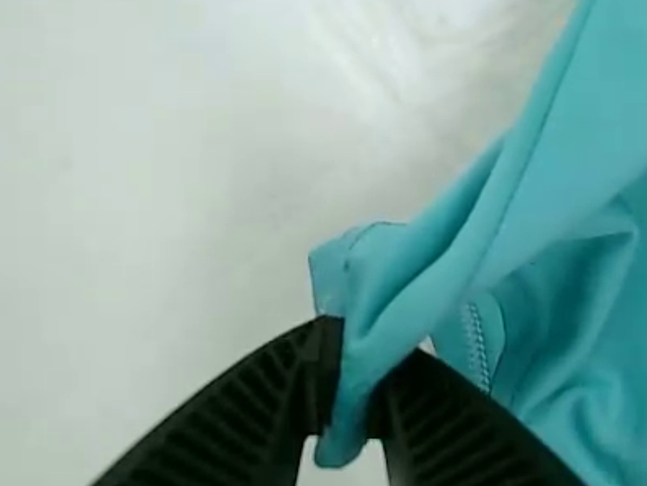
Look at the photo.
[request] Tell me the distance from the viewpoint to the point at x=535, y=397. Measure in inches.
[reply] 8.1 inches
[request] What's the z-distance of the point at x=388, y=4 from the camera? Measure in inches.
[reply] 9.8 inches
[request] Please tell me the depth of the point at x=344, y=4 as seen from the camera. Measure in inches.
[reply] 10.2 inches
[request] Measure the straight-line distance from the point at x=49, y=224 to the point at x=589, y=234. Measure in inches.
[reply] 10.5 inches
